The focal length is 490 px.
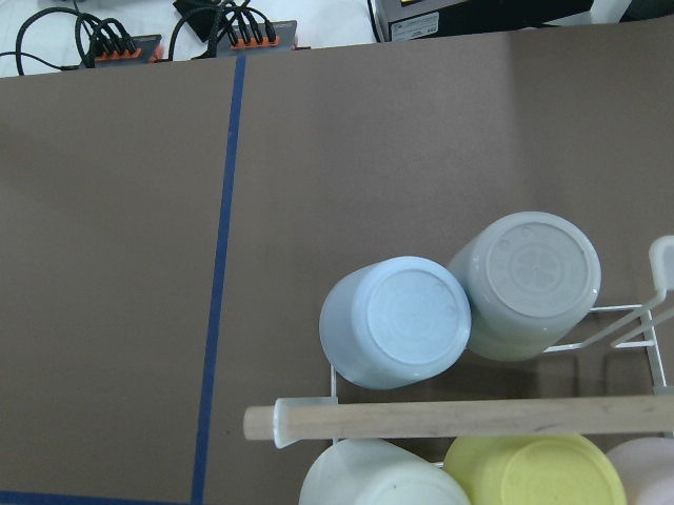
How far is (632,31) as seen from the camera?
0.411 m

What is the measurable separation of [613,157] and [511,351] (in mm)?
229

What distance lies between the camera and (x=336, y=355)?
26.8cm

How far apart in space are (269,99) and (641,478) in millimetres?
393

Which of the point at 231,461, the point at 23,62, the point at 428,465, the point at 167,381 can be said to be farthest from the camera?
the point at 23,62

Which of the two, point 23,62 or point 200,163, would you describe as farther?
point 23,62

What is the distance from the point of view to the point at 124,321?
0.416 m

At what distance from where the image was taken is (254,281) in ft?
1.335

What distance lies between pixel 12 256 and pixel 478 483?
44.9 cm

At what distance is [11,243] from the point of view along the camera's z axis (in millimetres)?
456

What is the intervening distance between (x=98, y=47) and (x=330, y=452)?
546 mm

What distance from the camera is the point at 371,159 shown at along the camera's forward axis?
41.9 centimetres

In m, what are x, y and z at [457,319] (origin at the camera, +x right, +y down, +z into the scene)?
(0.055, 0.032, 0.224)

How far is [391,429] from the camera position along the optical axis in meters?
0.197

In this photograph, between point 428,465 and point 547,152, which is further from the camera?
point 547,152

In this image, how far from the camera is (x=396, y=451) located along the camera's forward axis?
0.229 metres

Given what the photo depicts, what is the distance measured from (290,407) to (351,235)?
0.709 feet

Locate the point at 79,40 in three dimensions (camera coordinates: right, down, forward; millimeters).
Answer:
(-274, -224, 515)

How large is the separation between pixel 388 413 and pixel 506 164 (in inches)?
10.64

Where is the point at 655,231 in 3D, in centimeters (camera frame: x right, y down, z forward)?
(23.9, -1.4, 36.6)

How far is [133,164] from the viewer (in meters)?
0.457

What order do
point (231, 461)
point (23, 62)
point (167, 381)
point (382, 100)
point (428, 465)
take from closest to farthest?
point (428, 465), point (231, 461), point (167, 381), point (382, 100), point (23, 62)

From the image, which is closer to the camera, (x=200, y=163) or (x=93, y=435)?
(x=93, y=435)
